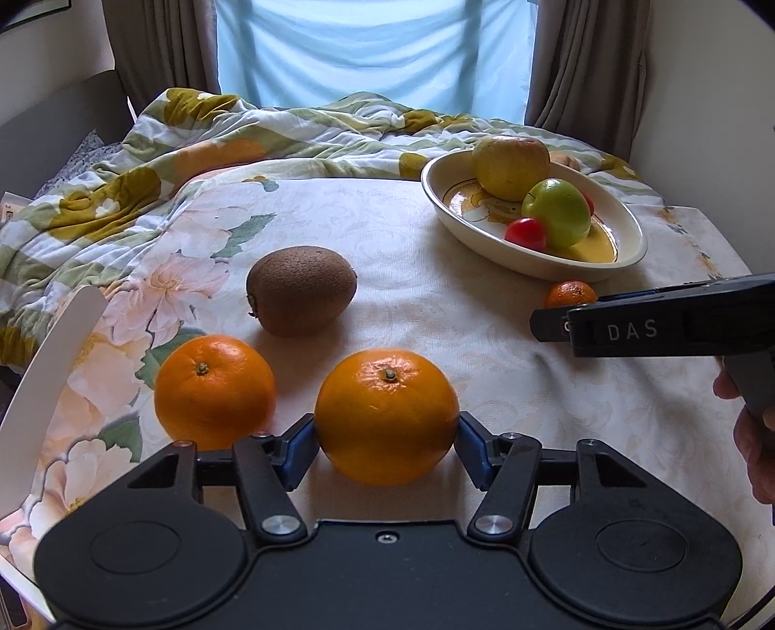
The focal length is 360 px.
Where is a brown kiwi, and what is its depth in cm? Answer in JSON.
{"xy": [302, 290], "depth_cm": 18.3}
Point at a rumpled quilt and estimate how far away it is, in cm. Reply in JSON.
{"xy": [146, 160], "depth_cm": 74.8}
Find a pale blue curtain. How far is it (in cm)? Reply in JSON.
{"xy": [368, 54], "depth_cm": 110.5}
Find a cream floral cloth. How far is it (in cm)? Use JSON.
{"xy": [436, 301], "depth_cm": 22.1}
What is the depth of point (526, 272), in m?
0.223
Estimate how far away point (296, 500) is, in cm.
14.3
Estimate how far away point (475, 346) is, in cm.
20.0
